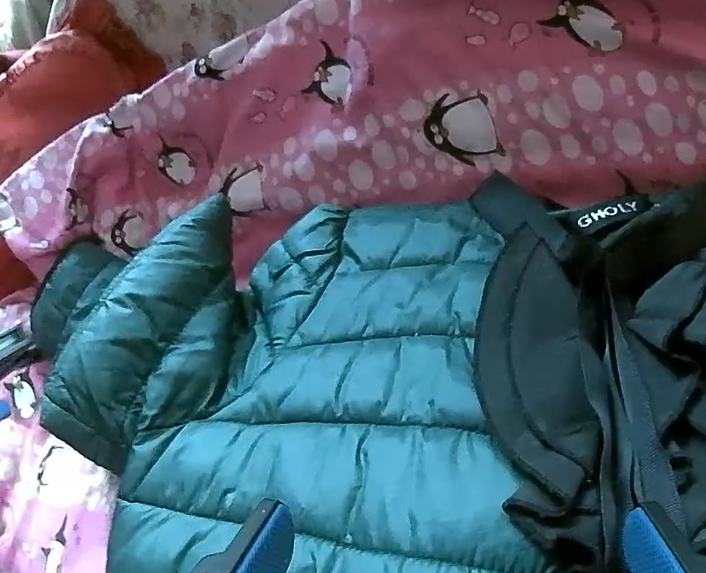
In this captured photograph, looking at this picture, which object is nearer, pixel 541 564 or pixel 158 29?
pixel 541 564

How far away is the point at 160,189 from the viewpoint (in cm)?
45.8

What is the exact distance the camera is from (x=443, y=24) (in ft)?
0.946

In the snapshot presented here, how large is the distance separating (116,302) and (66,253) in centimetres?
26.4

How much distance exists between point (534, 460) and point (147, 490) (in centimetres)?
17.8

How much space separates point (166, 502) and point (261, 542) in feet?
0.427

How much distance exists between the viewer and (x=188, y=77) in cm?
37.7

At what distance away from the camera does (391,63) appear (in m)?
0.314

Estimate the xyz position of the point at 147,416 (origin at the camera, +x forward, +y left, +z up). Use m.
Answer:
(0.224, 0.108, -0.061)

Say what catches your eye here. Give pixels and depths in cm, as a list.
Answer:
- pink penguin blanket [562,86]: 26.5 cm
- teal quilted jacket [367,450]: 17.5 cm

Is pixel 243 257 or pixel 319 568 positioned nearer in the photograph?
pixel 319 568

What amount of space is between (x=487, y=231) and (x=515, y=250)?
40 millimetres

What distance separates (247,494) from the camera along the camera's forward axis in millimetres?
181

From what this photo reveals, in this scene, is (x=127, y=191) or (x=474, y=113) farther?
(x=127, y=191)

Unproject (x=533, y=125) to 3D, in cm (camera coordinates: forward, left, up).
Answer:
(28.5, -11.1, 10.9)

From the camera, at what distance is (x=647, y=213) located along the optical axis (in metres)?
0.216

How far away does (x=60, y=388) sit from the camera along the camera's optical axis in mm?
214

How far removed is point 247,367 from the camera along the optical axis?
25.4cm
